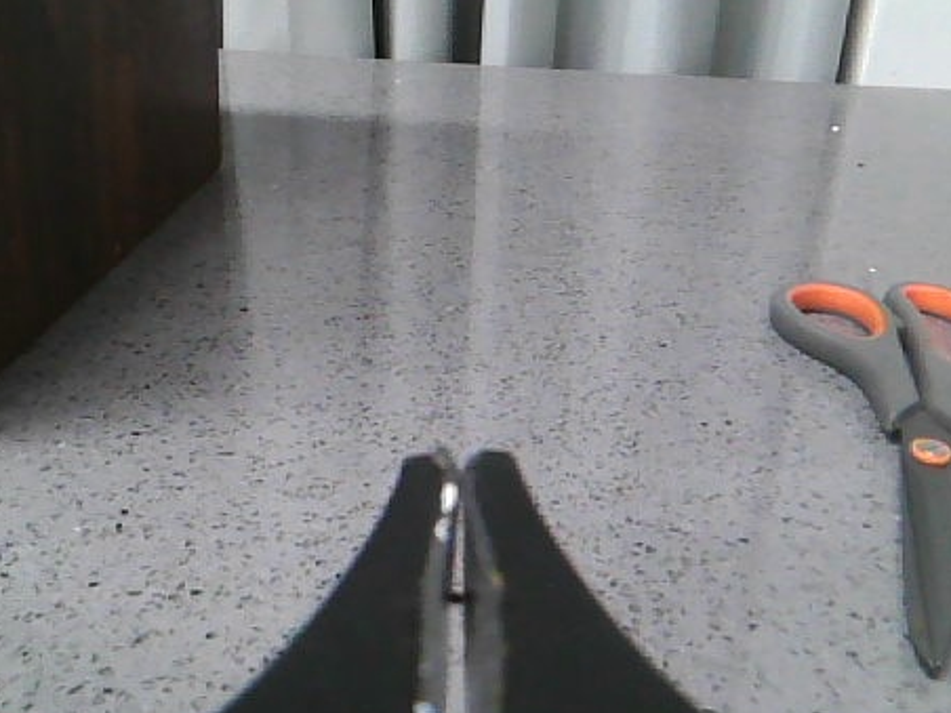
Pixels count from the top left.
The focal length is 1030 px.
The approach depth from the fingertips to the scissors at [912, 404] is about 165 millimetres.
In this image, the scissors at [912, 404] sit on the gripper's right.
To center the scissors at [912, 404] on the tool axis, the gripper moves 131 millimetres right and 79 millimetres down.
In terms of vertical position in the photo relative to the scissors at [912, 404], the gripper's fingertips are further down.
